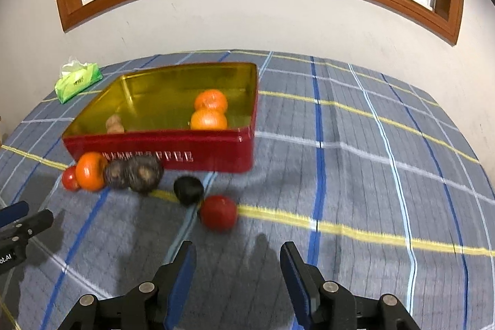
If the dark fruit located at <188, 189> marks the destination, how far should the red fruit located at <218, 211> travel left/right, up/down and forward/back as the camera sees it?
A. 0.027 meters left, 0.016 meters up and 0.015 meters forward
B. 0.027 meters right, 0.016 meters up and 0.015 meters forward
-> A.
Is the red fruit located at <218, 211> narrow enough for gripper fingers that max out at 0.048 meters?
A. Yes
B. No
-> A.
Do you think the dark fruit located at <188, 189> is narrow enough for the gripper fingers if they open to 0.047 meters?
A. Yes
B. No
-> A.
